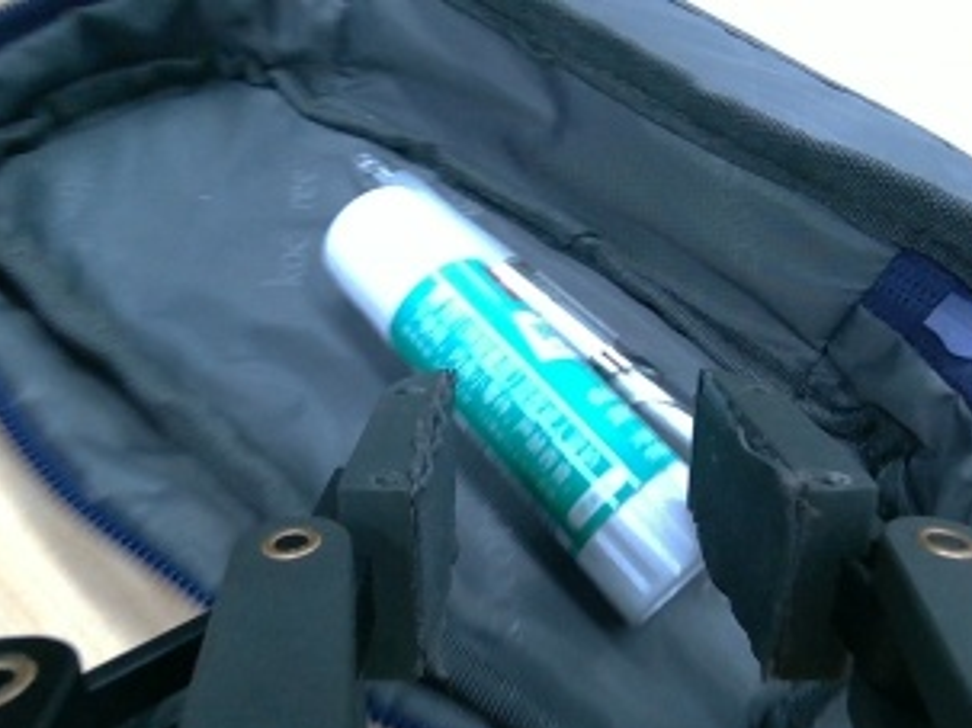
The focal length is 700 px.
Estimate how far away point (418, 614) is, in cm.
7.1
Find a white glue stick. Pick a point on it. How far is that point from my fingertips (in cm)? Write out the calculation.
Where the fingertips would meet: at (573, 425), depth ≈ 11.2 cm
White glue stick: at (412, 261), depth ≈ 13.4 cm
Forward = object depth - fingertip depth = 13.4 - 11.2 = 2.2 cm
Right of the fingertips ≈ -2.9 cm
Down from the fingertips ≈ -3.0 cm
Straight-line distance = √(forward² + right² + down²) = √(2.2² + (-2.9)² + (-3.0)²) = 4.7 cm
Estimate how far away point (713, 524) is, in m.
0.088
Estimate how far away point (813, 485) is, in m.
0.069
